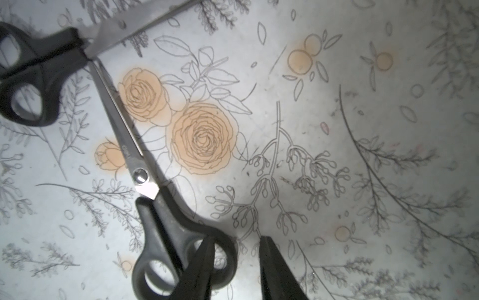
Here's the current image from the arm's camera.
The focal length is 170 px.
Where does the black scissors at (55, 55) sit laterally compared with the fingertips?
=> 0.098 m left
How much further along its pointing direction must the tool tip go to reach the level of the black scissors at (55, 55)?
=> 0.038 m
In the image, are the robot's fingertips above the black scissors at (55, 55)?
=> no
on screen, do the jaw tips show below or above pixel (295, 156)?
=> below
